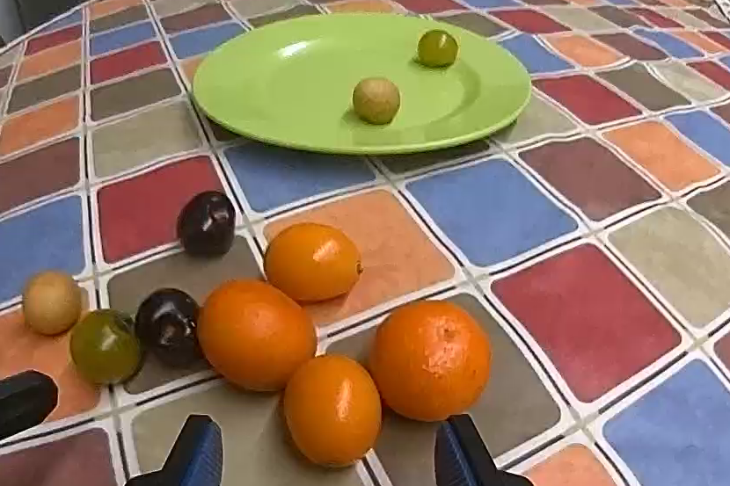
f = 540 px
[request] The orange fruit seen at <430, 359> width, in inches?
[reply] 1.5 in.
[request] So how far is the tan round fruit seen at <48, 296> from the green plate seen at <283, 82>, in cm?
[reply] 22.6 cm.
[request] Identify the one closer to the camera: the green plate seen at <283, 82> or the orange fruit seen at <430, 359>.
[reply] The orange fruit.
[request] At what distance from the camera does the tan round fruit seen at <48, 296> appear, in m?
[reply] 0.199 m.
